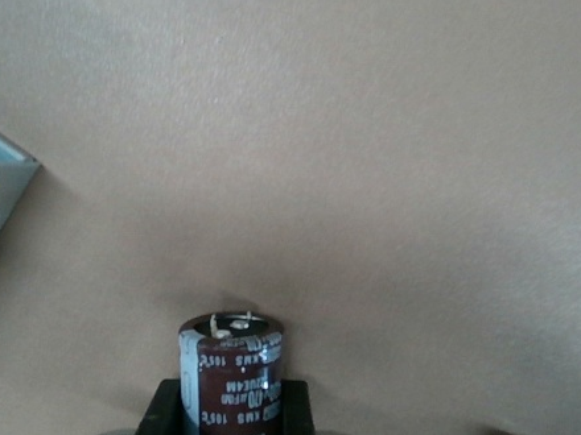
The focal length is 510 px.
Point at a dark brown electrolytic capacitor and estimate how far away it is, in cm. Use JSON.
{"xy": [230, 368], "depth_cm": 13.3}
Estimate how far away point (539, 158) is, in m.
0.15
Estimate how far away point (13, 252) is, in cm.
16.3
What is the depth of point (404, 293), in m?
0.16
